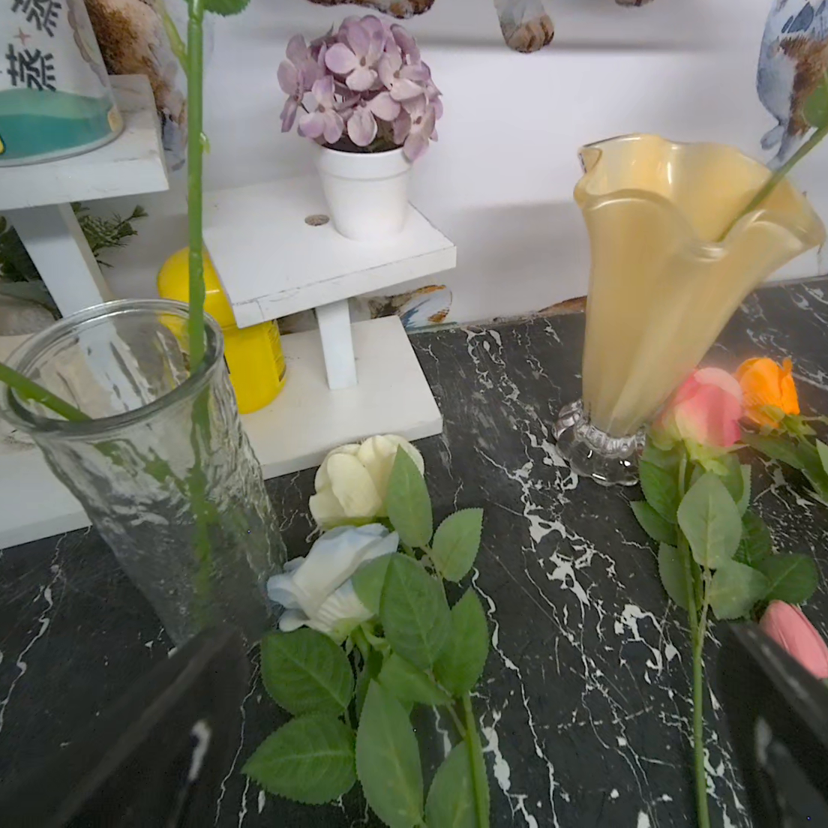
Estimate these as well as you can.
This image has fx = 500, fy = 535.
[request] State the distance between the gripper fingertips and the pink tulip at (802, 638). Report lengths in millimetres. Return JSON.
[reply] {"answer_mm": 302}
